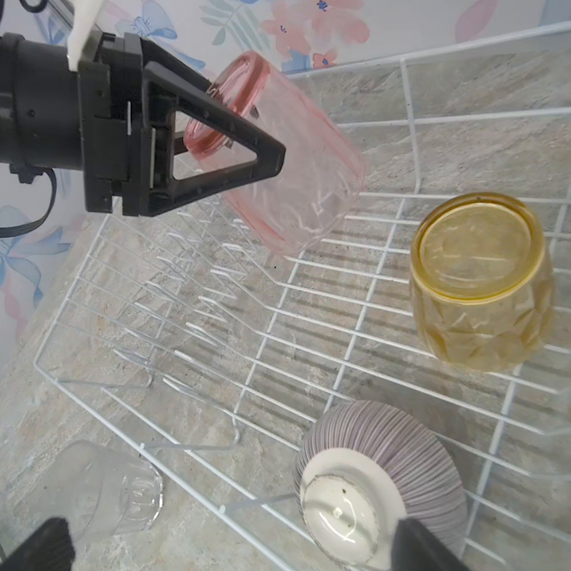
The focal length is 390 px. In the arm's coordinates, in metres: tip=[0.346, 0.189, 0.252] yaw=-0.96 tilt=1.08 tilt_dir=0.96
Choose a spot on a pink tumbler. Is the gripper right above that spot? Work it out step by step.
Pink tumbler: at (293, 207)
Going straight down, the gripper lands at: (414, 542)
Gap right in the picture ≈ -0.004 m
Gap up in the picture ≈ 0.169 m
Picture right, in the arm's axes = (cos(yaw), sin(yaw)) = (cos(-0.96), sin(-0.96)) = (0.574, -0.819)
Picture up, in the arm's axes = (-sin(yaw), cos(yaw)) = (0.819, 0.574)
Move = gap right × picture right + gap up × picture up = -0.004 × (0.574, -0.819) + 0.169 × (0.819, 0.574) = (0.136, 0.100) m
Target = tip + move = (0.346, 0.189) + (0.136, 0.100) = (0.482, 0.289) m
Length of the move = √(0.136² + 0.100²) = 0.169 m
Lined up (within 0.02 m)? 0.169 ≥ 0.02, so no
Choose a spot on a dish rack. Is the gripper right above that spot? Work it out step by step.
Dish rack: at (208, 342)
Going straight down, the gripper lands at: (414, 542)
Gap right in the picture ≈ -0.177 m
Gap up in the picture ≈ 0.190 m
Picture right, in the arm's axes = (cos(yaw), sin(yaw)) = (cos(-0.96), sin(-0.96)) = (0.574, -0.819)
Picture up, in the arm's axes = (-sin(yaw), cos(yaw)) = (0.819, 0.574)
Move = gap right × picture right + gap up × picture up = -0.177 × (0.574, -0.819) + 0.190 × (0.819, 0.574) = (0.054, 0.254) m
Target = tip + move = (0.346, 0.189) + (0.054, 0.254) = (0.400, 0.443) m
Length of the move = √(0.054² + 0.254²) = 0.260 m
Lined up (within 0.02 m)? 0.260 ≥ 0.02, so no
